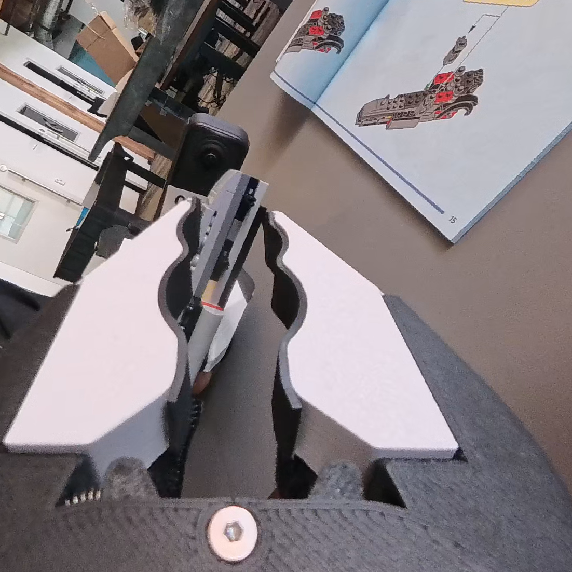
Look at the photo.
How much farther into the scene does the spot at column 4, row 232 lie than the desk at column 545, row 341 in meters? Approximately 3.660 m.
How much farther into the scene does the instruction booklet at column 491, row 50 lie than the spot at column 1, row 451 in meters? Approximately 0.130 m.
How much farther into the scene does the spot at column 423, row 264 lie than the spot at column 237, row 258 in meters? Approximately 0.027 m.
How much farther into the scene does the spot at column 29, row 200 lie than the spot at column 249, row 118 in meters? Approximately 3.611 m.
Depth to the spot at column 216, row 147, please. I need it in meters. It's roughly 0.263 m from the lens.
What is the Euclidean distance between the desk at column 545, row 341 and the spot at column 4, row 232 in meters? Estimated: 4.699 m.
